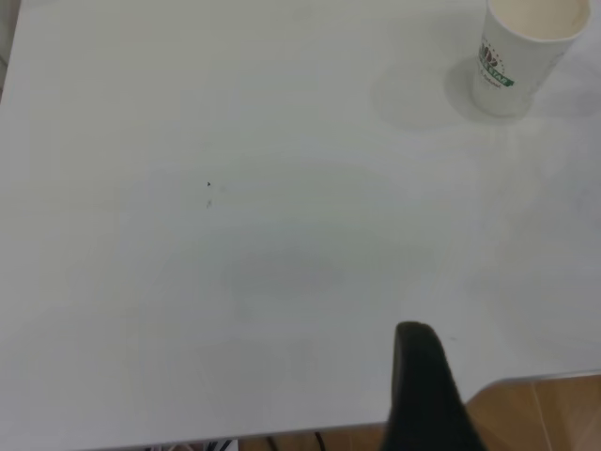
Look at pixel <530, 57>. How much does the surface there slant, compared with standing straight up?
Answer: 9°
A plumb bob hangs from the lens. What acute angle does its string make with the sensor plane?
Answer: 64°
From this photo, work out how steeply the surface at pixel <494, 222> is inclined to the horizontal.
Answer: 0°
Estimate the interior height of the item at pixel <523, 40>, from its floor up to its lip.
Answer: 107 millimeters
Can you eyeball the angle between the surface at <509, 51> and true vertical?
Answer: 7°
